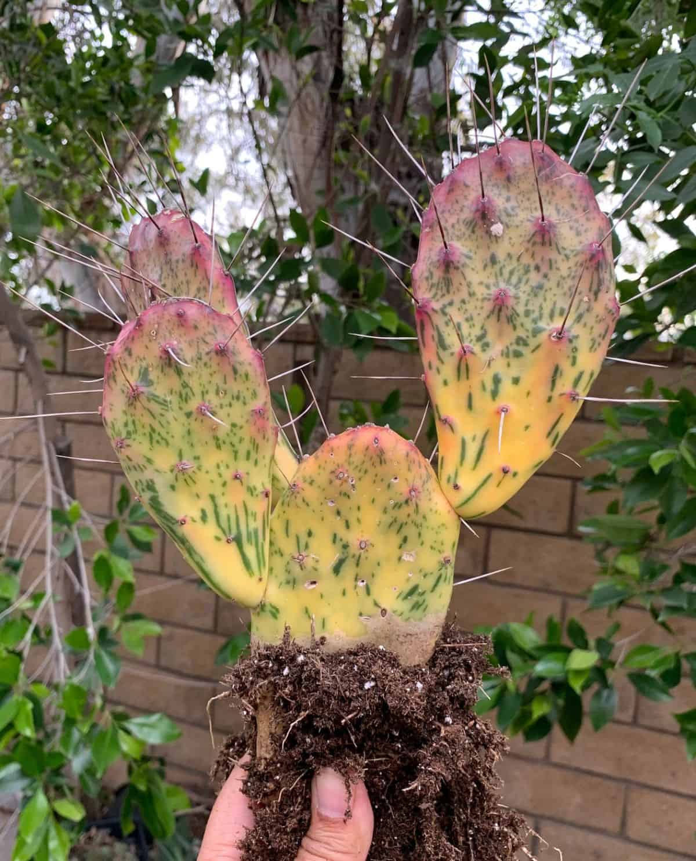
### I'd like to know the distance between the tan brick near x=562, y=793 and the surface at x=559, y=547. Measure in meters. Just the number.
0.68

### I'd like to know the distance between the surface at x=497, y=478 and the surface at x=389, y=723. Measure in meters. Just the number.
0.38

### Please tell me the depth of the tan brick near x=562, y=793 as seen from the camera. Measure in meters. Just the number.
2.63

### What's the z-distance of the surface at x=559, y=547 from the camera in meters? Just the number.
2.59

### Quick one: depth of the surface at x=389, y=723 in meters? Just the number.
1.37

### Of the surface at x=187, y=618 and the surface at x=497, y=478, which one is farther from the camera?
surface at x=187, y=618

